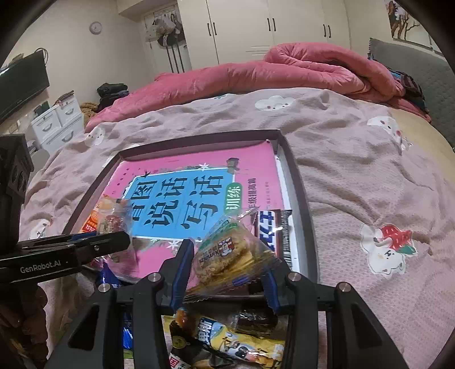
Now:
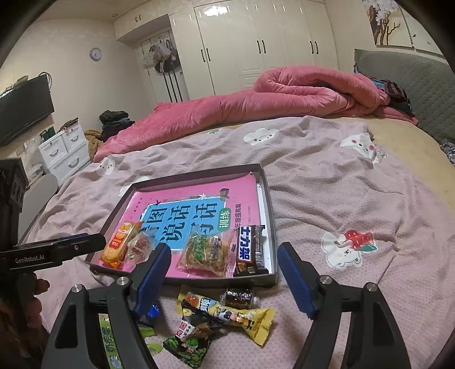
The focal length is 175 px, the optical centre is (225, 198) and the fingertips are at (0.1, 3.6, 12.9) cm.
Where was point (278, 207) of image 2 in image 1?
[306, 186]
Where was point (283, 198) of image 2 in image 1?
[311, 175]
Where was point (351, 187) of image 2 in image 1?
[386, 172]
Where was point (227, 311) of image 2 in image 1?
[241, 346]
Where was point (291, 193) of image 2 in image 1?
[321, 170]
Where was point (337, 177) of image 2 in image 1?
[371, 158]
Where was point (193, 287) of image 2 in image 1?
[193, 301]
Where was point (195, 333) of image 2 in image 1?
out of view
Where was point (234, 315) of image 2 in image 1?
[251, 353]
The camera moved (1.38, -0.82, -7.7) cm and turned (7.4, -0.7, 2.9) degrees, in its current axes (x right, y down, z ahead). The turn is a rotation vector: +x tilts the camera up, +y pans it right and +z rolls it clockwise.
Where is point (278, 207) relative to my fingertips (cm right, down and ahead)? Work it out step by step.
Match in image 1: (306, 186)
Lens distortion: too large to triangulate
Depth by eye ≈ 26.6 cm
Right of the camera ≈ 8.3 cm
Down from the camera ≈ 1.4 cm
From the fingertips = (right, down, depth) - fingertips = (8.3, 1.4, 26.6) - (0.1, 3.6, 12.9) = (8.2, -2.2, 13.7) cm
Would closing now pinch that exact spot? no
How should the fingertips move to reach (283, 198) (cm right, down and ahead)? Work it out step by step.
Match in image 1: (311, 175)
Lens distortion: too large to triangulate
Depth by eye ≈ 27.2 cm
Right of the camera ≈ 9.3 cm
Down from the camera ≈ 0.0 cm
From the fingertips = (right, down, depth) - fingertips = (9.3, 0.0, 27.2) - (0.1, 3.6, 12.9) = (9.2, -3.6, 14.3) cm
Would closing now pinch that exact spot? no
